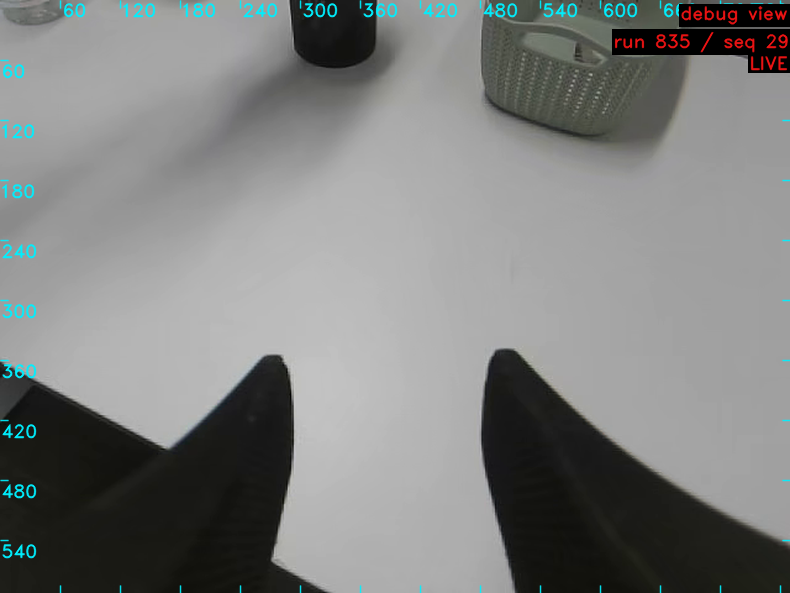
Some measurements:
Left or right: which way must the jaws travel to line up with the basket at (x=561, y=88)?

Right.

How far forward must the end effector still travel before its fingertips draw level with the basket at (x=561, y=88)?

0.392 m.

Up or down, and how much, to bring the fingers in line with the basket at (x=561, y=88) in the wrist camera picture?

Up 0.008 m.

